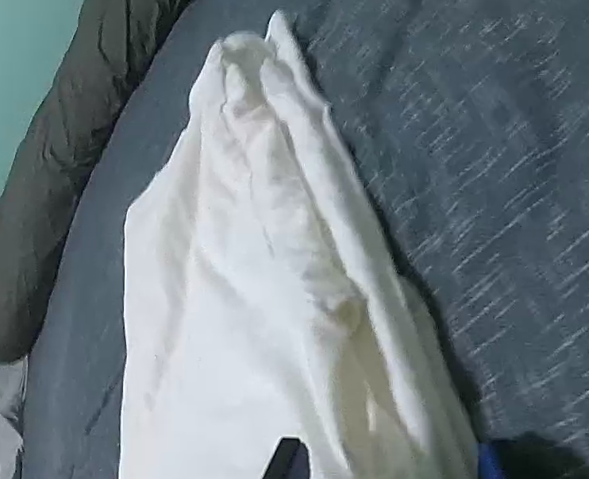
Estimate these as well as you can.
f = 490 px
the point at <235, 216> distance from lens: 243 mm
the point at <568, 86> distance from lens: 125 mm
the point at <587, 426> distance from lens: 91 mm
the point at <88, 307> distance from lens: 713 mm
